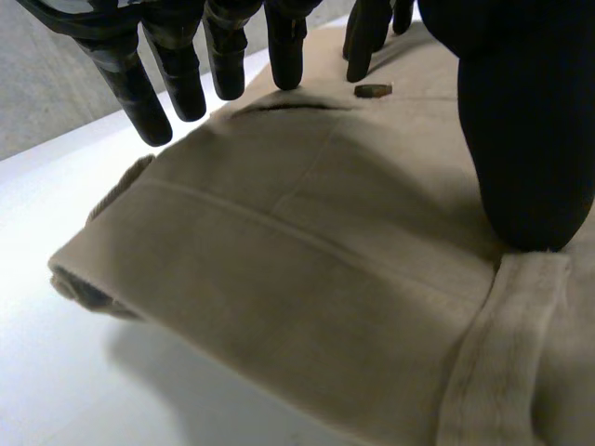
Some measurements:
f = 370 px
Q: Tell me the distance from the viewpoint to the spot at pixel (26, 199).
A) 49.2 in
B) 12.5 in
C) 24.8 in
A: B
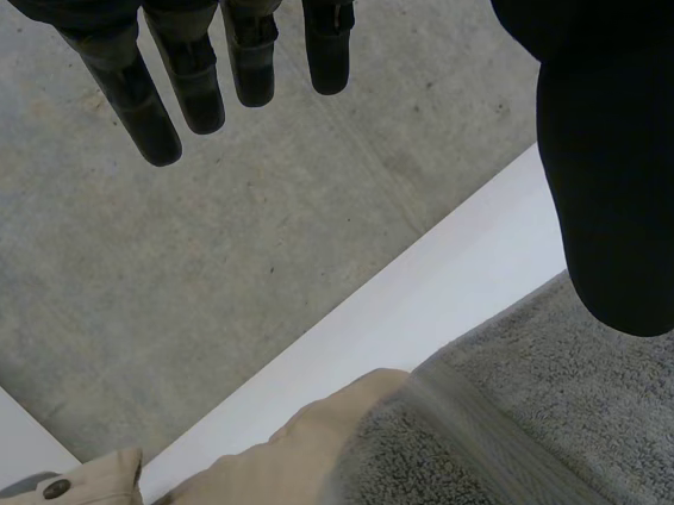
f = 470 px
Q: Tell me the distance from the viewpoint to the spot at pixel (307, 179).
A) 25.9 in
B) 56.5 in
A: A
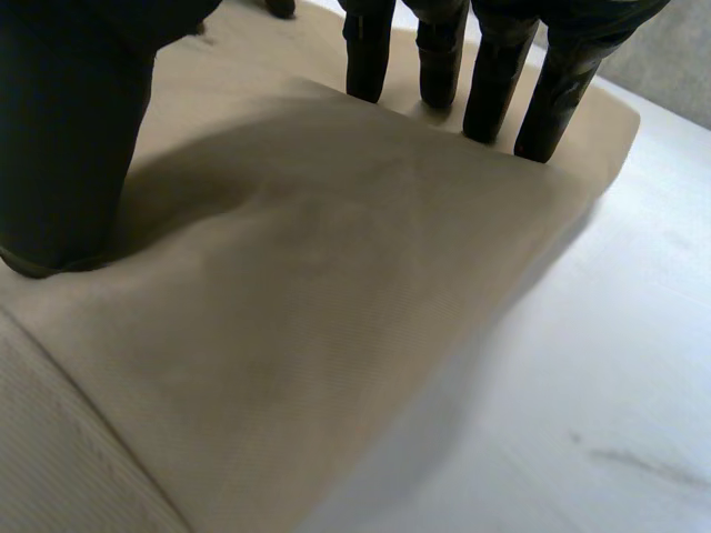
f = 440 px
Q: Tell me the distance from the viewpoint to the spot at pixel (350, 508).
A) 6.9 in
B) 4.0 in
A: B
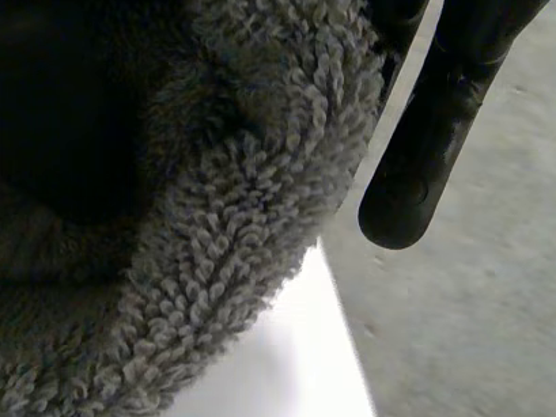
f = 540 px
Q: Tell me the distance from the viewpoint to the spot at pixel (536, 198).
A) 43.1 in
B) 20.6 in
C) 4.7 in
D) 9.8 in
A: B
